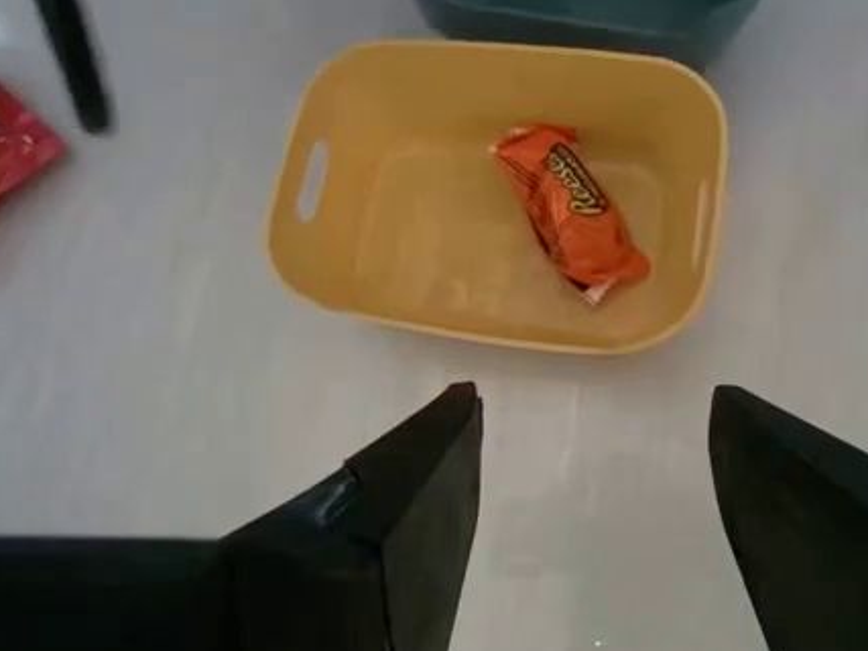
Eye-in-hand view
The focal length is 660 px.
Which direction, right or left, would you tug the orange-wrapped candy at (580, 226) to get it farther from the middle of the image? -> right
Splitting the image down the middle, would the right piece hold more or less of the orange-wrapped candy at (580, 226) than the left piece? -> more
